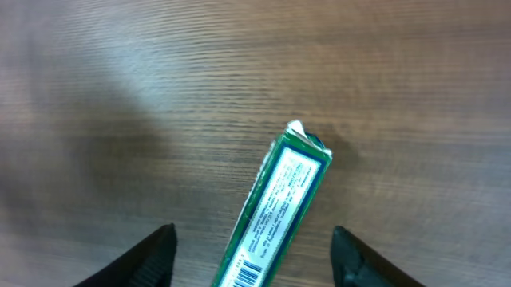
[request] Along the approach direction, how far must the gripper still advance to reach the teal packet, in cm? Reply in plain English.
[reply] About 3.4 centimetres.
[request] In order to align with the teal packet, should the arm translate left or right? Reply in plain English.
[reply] My answer: right.
